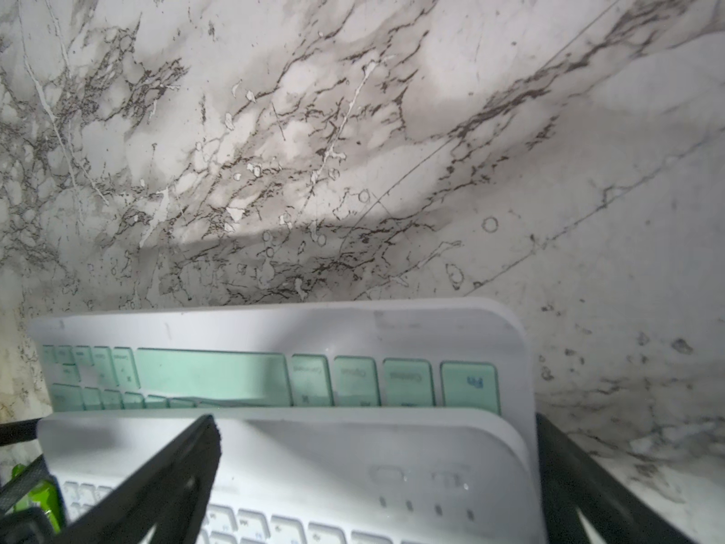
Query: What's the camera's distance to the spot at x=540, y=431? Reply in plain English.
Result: The camera is 8.5 cm from the spot at x=540, y=431.
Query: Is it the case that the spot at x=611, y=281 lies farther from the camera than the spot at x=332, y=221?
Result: No
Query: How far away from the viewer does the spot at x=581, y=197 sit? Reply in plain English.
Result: Looks like 10.2 cm.
